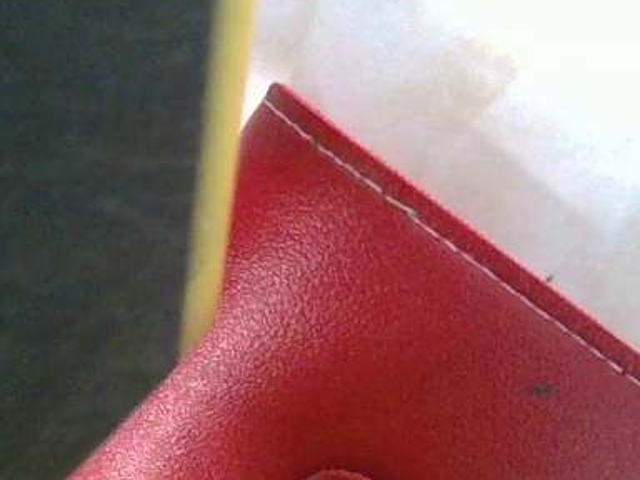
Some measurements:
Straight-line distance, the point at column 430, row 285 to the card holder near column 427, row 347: eight millimetres.
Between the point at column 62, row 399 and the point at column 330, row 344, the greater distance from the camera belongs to the point at column 330, row 344.
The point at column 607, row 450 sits eighty-three millimetres from the camera.
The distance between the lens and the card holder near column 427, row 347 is eighty-eight millimetres.
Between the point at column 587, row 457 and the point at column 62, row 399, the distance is seventy-two millimetres.
